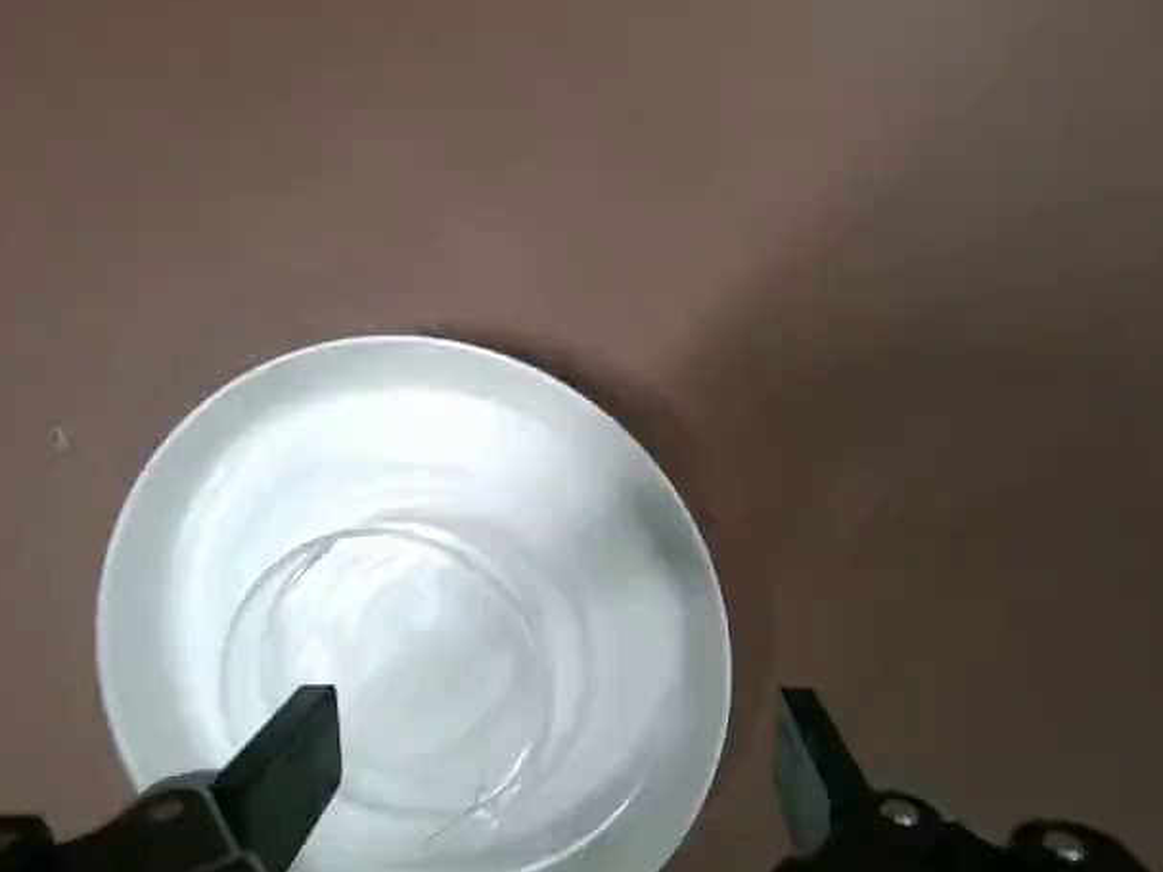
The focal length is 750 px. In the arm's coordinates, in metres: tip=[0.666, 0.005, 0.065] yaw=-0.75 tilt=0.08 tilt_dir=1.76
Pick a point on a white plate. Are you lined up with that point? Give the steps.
White plate: pixel (403, 522)
Spot straight below the gripper: (589, 615)
Gap right in the image ~ -0.056 m
Gap up in the image ~ 0.026 m
Image right, in the arm's axes = (cos(yaw), sin(yaw)) = (cos(-0.75), sin(-0.75)) = (0.732, -0.682)
Image up, in the arm's axes = (-sin(yaw), cos(yaw)) = (0.682, 0.732)
Move = gap right * image right + gap up * image up = -0.056 * (0.732, -0.682) + 0.026 * (0.682, 0.732) = (-0.023, 0.057) m
Goal = tip + move = (0.666, 0.005) + (-0.023, 0.057) = (0.643, 0.062) m
Distance to move = sqrt((-0.023)**2 + 0.057**2) = 0.061 m
Lined up (within 0.02 m)? 0.061 >= 0.02, so no
